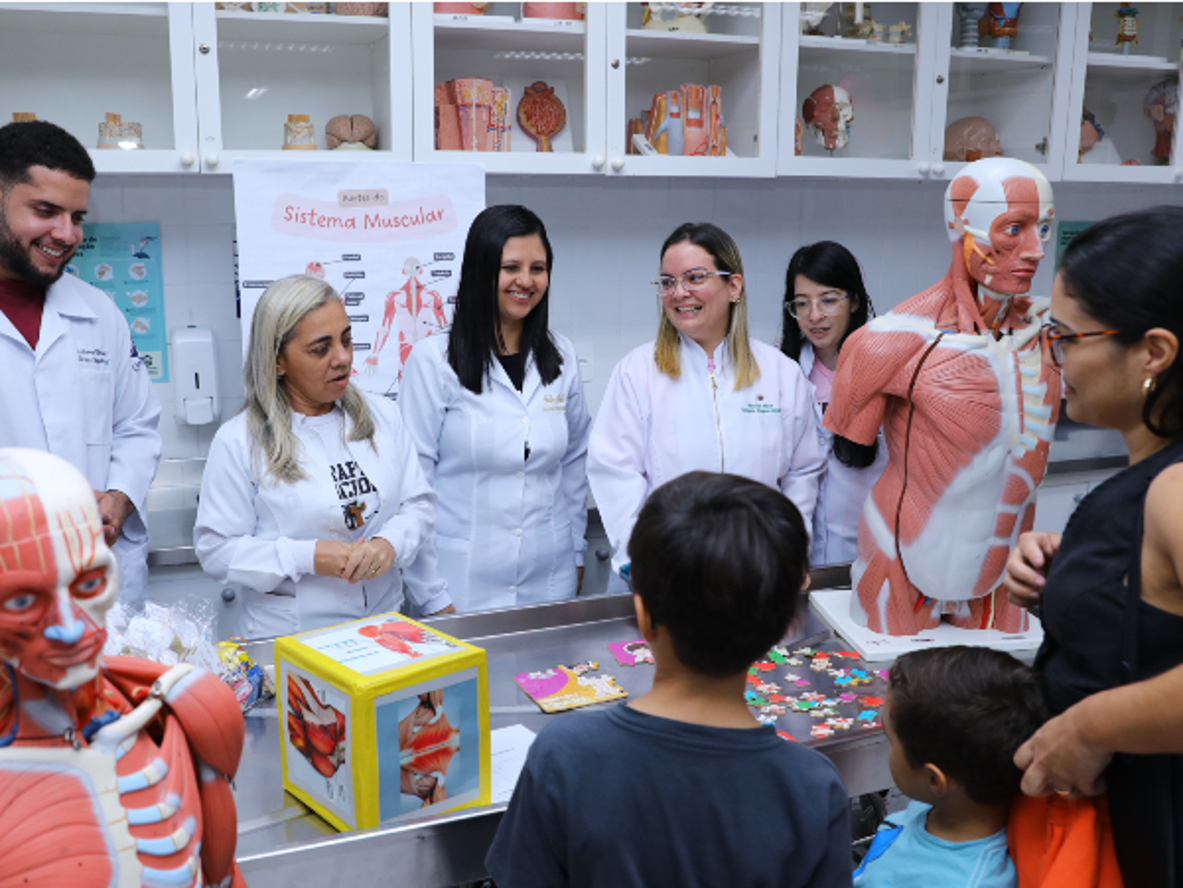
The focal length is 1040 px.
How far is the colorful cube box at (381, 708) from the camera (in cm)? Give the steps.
Edge pixels: (378, 614), (378, 825)
Actual size ≈ 24.7 cm
Size in the image = 825 - 614 = 211 px
Distance from the camera = focal length × actual size / size in the image = 1040 × 24.7 / 211 = 121.7 cm
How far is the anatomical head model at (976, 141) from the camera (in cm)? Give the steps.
Edge pixels: (943, 150), (1002, 150)
Actual size ≈ 18.9 cm
Size in the image = 1002 - 943 = 59 px
Distance from the camera = focal length × actual size / size in the image = 1040 × 18.9 / 59 = 333.2 cm
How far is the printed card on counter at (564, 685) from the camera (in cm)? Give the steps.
Edge pixels: (514, 678), (627, 695)
Actual size ≈ 17.6 cm
Size in the image = √((627 - 514)² + (695 - 678)²) = 114 px
Distance from the camera = focal length × actual size / size in the image = 1040 × 17.6 / 114 = 160.6 cm
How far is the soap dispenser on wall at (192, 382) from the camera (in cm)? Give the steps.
Edge pixels: (190, 326), (198, 424)
Actual size ≈ 28.3 cm
Size in the image = √((198 - 190)² + (424 - 326)²) = 98 px
Distance from the camera = focal length × actual size / size in the image = 1040 × 28.3 / 98 = 300.3 cm
